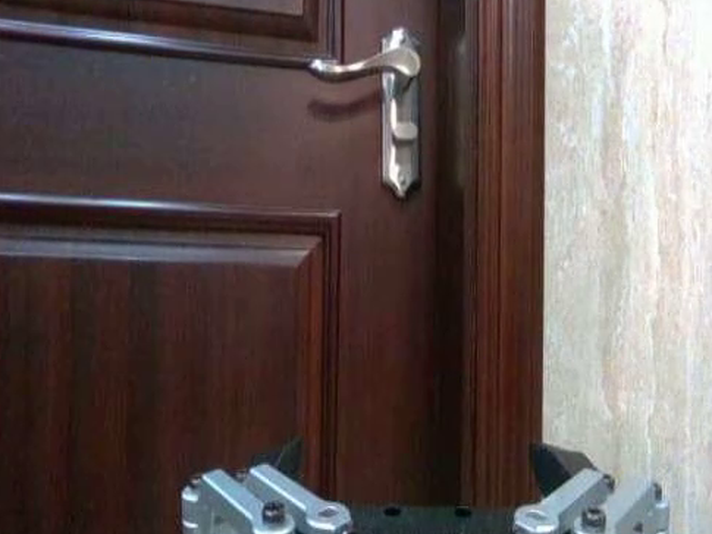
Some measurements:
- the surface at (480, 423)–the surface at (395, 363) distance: 13.2 cm
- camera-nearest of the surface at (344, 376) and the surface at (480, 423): The surface at (480, 423)
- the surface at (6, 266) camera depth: 54.2 cm
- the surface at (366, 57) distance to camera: 58.0 cm
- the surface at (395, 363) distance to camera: 56.5 cm
